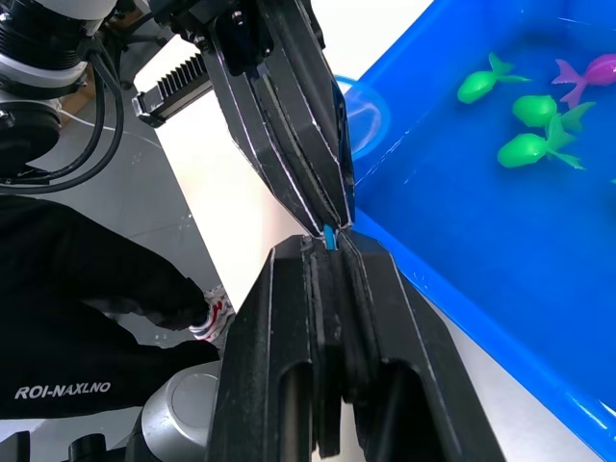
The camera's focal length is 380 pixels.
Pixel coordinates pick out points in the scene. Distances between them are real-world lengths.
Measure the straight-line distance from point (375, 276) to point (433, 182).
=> 0.193 m
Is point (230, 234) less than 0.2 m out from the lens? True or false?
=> false
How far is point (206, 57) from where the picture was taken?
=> 0.114 m
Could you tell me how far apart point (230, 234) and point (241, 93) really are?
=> 0.264 m
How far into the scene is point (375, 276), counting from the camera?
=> 0.068 m
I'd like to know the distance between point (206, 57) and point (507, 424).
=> 0.212 m
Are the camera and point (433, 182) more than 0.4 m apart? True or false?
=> false
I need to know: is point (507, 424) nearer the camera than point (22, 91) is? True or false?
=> true
